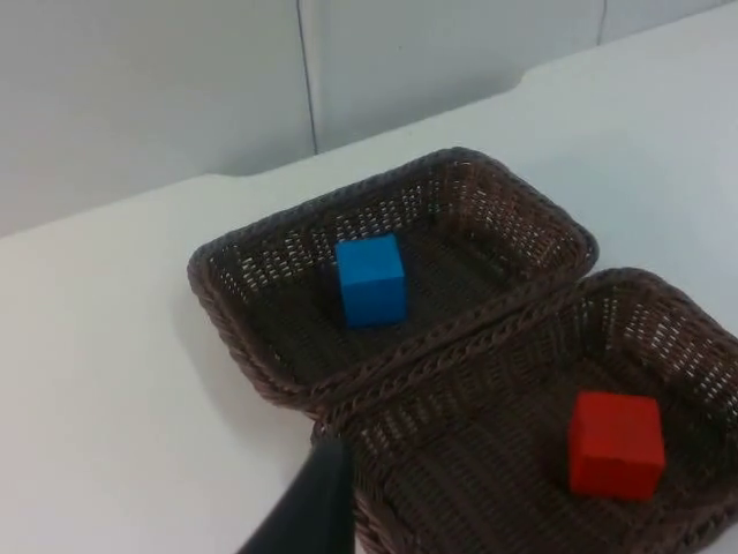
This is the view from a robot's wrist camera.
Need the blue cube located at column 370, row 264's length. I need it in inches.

2.8

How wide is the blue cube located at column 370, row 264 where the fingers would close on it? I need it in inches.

2.0

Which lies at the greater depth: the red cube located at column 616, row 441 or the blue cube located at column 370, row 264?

blue cube

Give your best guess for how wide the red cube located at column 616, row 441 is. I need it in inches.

2.3

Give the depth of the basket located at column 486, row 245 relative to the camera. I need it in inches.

25.2

